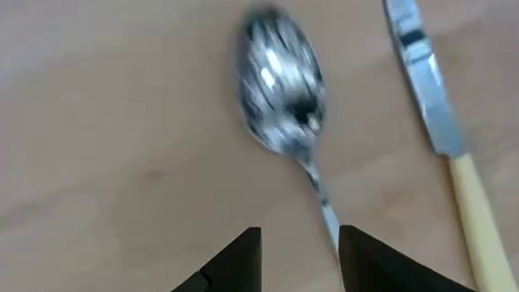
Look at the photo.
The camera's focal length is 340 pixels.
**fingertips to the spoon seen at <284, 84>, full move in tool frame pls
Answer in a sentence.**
In the end effector's own frame, reaching the spoon seen at <284, 84> takes a move of 0.3 cm left, 4.3 cm up and 4.8 cm forward.

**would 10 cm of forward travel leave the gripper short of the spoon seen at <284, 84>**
Nope.

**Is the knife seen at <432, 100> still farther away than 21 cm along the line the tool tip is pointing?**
Nope.

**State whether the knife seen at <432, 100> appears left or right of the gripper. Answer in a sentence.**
Compared with the jaws, the knife seen at <432, 100> is off to the right.

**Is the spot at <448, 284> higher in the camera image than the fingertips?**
Nope.

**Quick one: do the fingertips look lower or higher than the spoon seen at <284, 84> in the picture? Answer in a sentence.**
In the picture, the fingertips appear lower than the spoon seen at <284, 84>.

